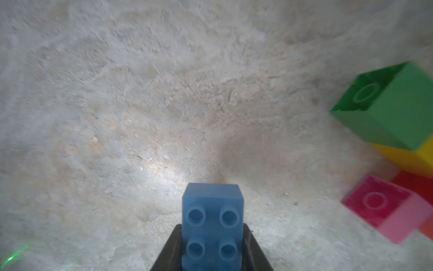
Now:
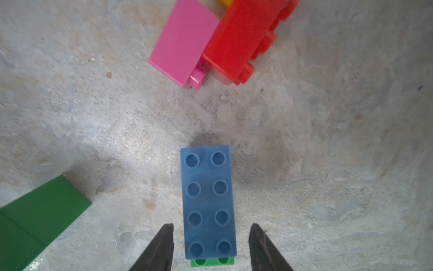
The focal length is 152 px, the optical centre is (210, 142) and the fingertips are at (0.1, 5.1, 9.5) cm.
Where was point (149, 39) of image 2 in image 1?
[332, 182]
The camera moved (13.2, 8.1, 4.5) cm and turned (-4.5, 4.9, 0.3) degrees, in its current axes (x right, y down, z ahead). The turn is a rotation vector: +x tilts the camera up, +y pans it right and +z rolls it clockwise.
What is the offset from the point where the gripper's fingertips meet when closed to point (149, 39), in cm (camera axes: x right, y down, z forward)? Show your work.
Same point in image 1: (332, 182)
Lens distortion: small
With the camera's turn undone = (332, 182) rotated by (4.5, -4.9, -0.3) degrees = (310, 167)
Disparity in x = 310 − 149 = 161 px
Pixels from centre = 310 − 210 = 100 px
Depth = (focal length × move right − pixels from centre × move ahead) ÷ disparity = (152 × 13.2 − 100 × 4.5) ÷ 161 = (2006.4 − 450) ÷ 161 = 1556.4 ÷ 161 = 9.7 cm
Right of the camera ≈ -3.9 cm
Down from the camera ≈ -6.1 cm
From the fingertips = (right, down, depth) − fingertips = (-3.9, -6.1, 9.7) − (0.1, 5.1, 9.5) = (-4.0, -11.2, 0.2) cm
Would closing now pinch that exact spot? no
